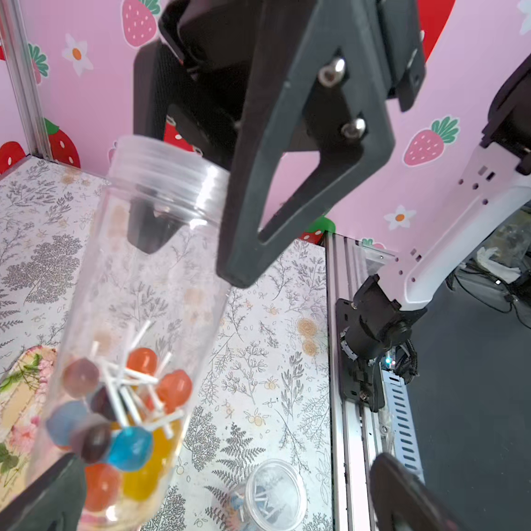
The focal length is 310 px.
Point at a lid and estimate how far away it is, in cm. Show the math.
Location: (172, 174)
Edges: (161, 199), (181, 149)
Apparent size = √((181 − 161)² + (199 − 149)²) = 54 px
True size ≈ 1.7 cm
Distance = focal length × true size / apparent size = 310 × 1.7 / 54 = 9.8 cm
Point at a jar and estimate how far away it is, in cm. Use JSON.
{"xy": [110, 377], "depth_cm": 10.6}
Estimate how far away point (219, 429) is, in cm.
41.9
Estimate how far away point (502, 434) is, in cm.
49.7
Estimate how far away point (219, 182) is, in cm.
10.5
